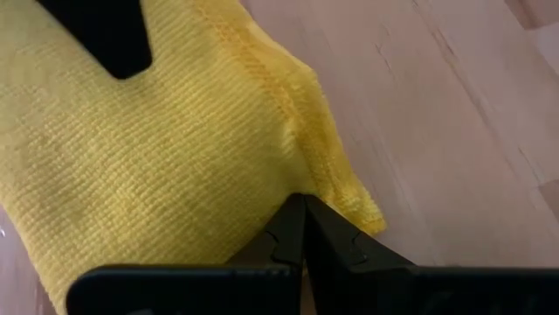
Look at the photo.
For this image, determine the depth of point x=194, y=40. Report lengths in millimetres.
around 106 mm

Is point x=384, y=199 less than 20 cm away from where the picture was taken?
yes

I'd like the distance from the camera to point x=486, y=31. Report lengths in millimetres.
around 119 mm

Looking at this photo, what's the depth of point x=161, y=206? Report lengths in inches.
around 3.6 in

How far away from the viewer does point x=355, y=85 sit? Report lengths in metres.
around 0.113 m

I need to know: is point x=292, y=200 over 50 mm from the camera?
yes

